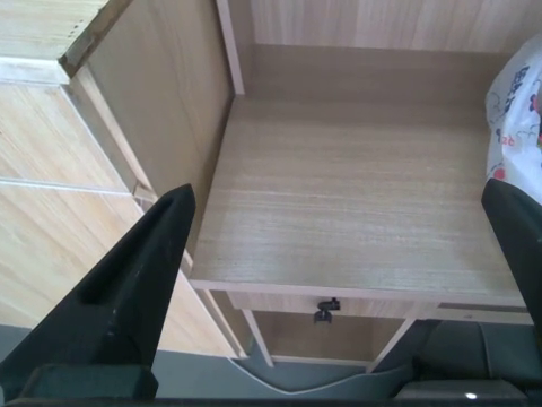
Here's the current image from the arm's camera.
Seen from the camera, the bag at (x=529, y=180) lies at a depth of 0.367 meters.
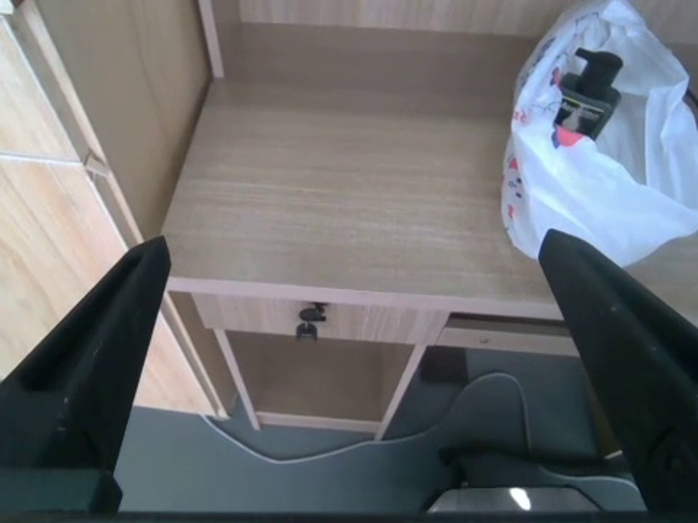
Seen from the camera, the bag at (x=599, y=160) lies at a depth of 0.427 meters.
